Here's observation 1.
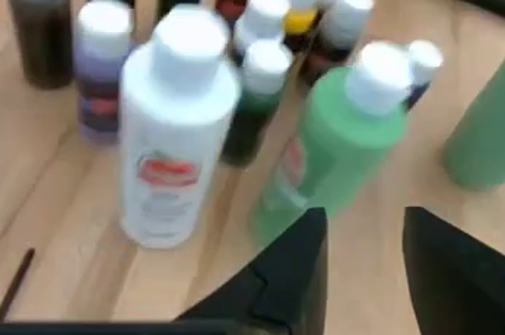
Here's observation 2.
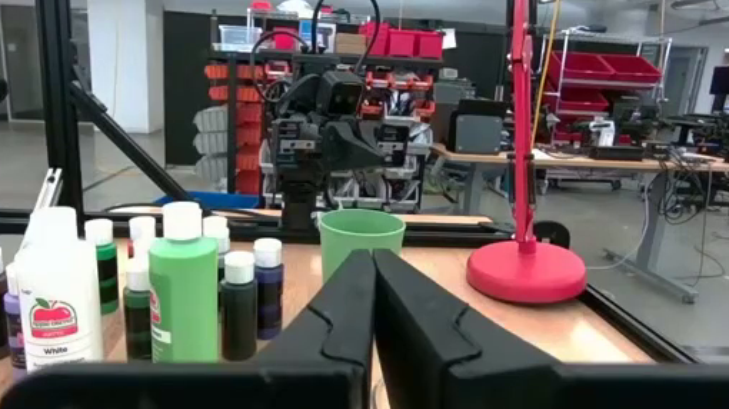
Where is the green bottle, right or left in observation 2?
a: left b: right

a

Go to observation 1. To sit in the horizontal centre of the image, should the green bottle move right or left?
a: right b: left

b

